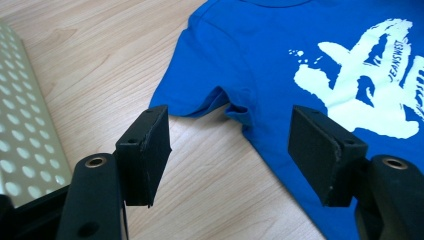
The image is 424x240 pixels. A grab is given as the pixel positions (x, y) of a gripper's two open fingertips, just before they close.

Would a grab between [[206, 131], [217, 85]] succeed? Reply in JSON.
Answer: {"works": true}

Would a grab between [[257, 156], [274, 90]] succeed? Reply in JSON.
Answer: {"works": false, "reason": "misses"}

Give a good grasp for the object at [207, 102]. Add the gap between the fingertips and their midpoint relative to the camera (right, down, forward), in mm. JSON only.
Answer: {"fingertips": [[215, 144], [235, 81]], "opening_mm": 64, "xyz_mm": [13, -8, 194]}

